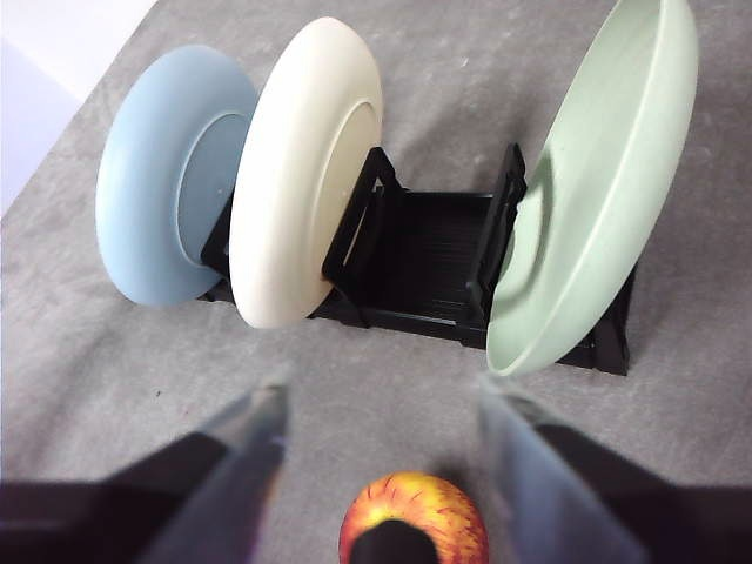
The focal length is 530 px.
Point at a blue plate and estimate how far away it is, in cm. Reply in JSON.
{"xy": [160, 176], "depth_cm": 32.8}
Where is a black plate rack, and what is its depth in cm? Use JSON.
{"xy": [428, 264], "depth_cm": 39.5}
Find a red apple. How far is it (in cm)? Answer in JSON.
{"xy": [414, 516], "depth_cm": 25.5}
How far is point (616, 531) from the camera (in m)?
0.072
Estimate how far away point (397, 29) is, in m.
0.561
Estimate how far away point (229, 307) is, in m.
0.471
